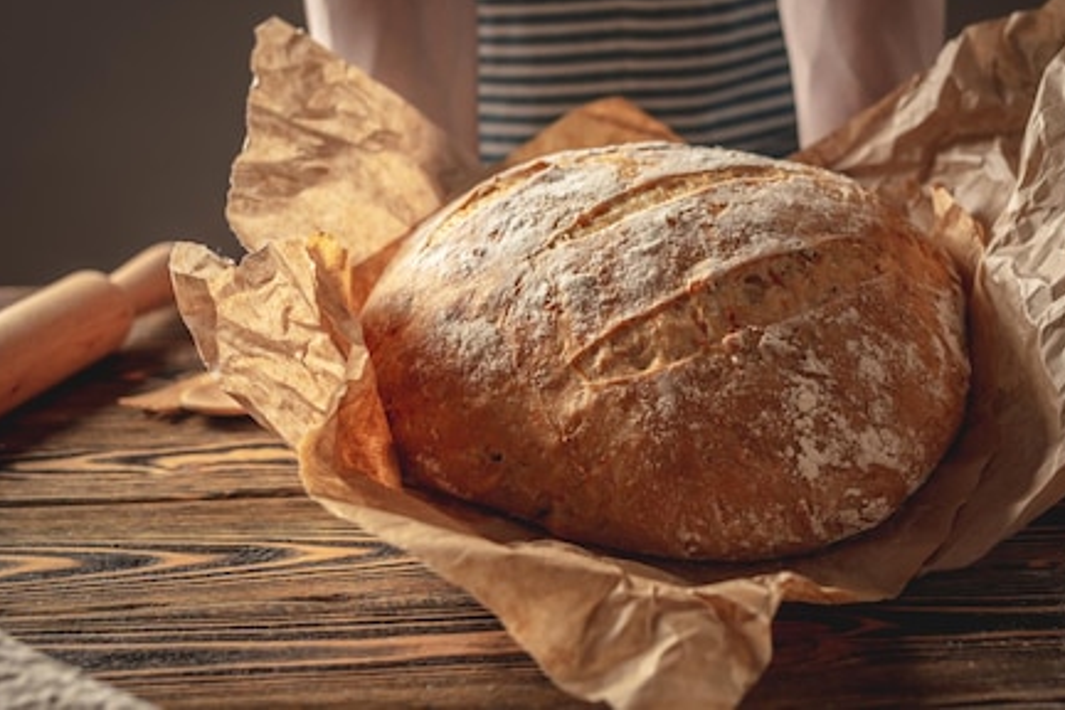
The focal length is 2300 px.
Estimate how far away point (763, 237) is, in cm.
94.1
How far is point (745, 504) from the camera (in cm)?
88.1
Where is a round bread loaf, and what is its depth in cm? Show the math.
Position in the image: (674, 351)
Opposite edges: (363, 326), (965, 371)
Size in the image = √((965 - 363)² + (371 - 326)²) = 604 px
True size ≈ 24.0 cm
Distance = focal length · true size / size in the image = 2300 · 24.0 / 604 = 91.4 cm
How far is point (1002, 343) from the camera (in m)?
0.970
